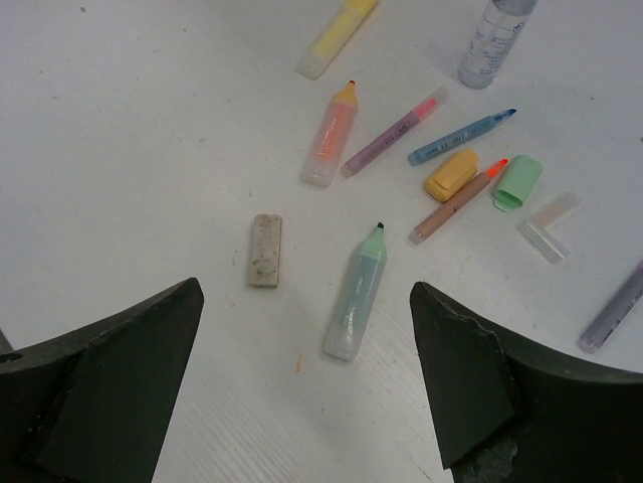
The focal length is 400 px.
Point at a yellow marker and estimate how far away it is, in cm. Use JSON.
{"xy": [458, 168], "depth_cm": 30.3}
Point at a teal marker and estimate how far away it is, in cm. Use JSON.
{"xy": [347, 331], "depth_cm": 26.8}
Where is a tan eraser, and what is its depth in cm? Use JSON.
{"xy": [266, 226], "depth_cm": 29.4}
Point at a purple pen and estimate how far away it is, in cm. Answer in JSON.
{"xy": [438, 98], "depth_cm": 34.2}
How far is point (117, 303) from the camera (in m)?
0.29
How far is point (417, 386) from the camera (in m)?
0.27
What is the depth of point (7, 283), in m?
0.29
